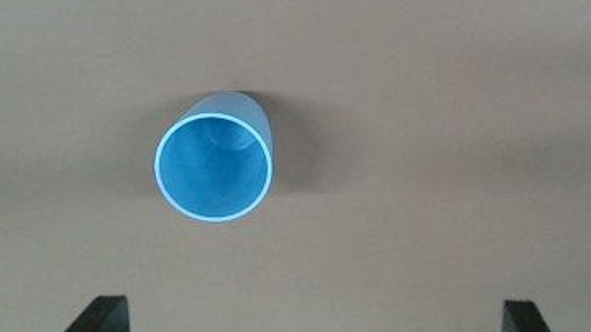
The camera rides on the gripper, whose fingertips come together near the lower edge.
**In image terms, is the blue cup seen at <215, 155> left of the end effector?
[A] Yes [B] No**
A

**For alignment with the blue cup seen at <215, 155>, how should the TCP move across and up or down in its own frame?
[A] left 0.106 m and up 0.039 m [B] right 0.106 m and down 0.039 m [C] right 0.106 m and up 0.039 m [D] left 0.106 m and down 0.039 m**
D

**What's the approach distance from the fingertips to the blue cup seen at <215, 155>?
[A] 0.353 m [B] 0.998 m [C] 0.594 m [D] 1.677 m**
A

